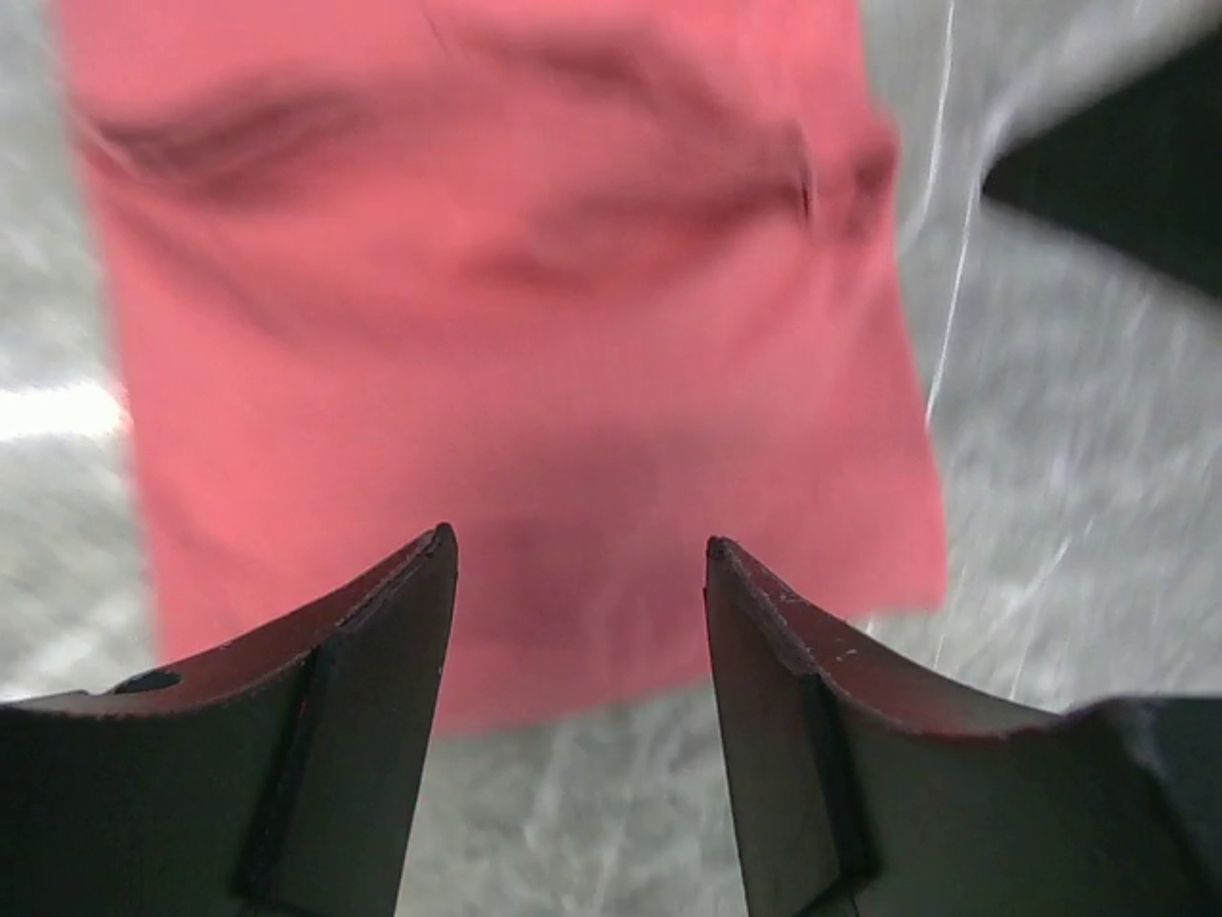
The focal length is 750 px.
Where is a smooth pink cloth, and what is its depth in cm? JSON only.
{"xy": [527, 272], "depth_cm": 22.6}
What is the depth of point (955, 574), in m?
0.287
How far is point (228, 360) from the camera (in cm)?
19.8
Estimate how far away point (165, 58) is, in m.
0.200
